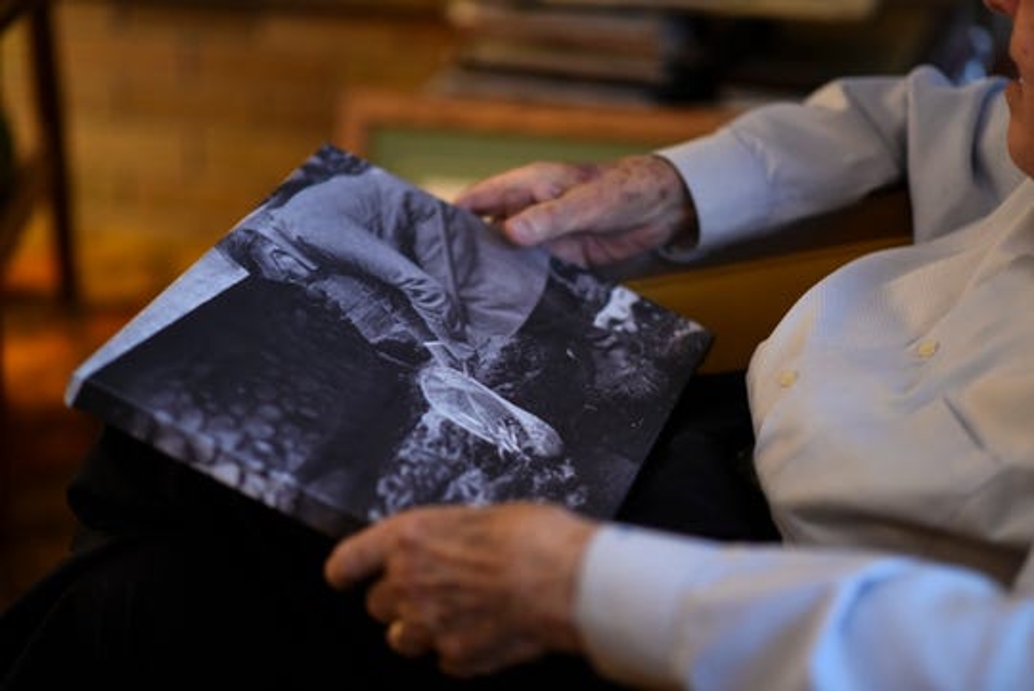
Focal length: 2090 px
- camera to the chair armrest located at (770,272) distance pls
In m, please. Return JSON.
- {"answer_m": 1.47}
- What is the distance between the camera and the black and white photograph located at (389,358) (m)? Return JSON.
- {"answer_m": 1.23}
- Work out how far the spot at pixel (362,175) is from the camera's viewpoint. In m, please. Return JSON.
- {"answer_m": 1.36}
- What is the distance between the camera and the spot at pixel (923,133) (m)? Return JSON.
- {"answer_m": 1.50}
